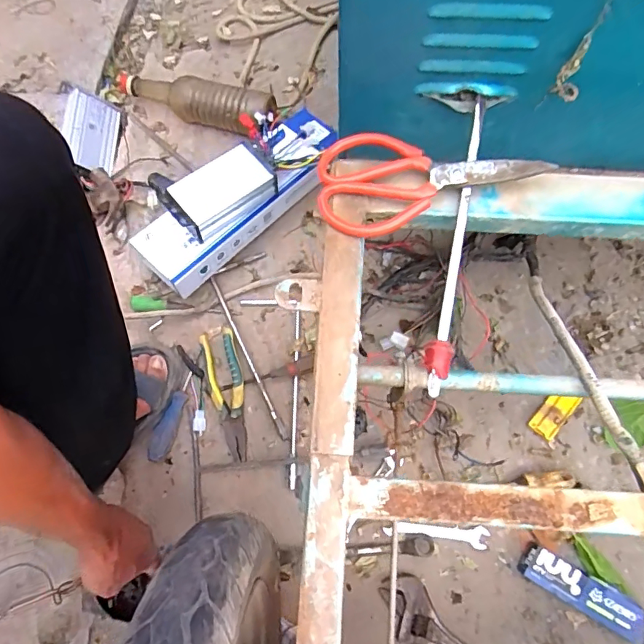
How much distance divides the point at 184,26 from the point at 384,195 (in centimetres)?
83.0

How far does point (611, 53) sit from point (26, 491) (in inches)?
22.44

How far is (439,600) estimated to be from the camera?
2.080 ft

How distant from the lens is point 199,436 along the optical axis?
0.720 meters

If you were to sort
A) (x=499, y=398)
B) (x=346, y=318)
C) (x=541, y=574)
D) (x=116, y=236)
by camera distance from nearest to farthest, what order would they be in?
(x=346, y=318) < (x=541, y=574) < (x=499, y=398) < (x=116, y=236)

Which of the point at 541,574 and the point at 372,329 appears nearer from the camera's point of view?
the point at 541,574

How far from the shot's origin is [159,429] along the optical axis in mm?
703

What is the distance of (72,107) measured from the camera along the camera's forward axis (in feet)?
2.902

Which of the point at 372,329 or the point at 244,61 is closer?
the point at 372,329

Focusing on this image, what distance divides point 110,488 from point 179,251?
35.8 cm

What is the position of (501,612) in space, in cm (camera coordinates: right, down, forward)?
(23.3, 37.7, 63.2)

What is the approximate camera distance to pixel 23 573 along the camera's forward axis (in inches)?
24.15

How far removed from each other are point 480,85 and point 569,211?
0.137 m

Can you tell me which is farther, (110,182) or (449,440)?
(110,182)

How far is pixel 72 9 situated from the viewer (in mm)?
1050

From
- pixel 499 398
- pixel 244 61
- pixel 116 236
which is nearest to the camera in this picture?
pixel 499 398

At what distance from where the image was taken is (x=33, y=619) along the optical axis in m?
0.613

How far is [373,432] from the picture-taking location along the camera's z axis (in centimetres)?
71.2

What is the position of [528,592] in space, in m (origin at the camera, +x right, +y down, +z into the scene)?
(0.272, 0.355, 0.641)

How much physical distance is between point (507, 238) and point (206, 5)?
31.73 inches

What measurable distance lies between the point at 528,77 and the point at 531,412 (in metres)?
0.472

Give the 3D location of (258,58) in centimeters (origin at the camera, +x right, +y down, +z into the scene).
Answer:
(-12.6, -52.0, 96.4)

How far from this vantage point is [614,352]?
0.749m
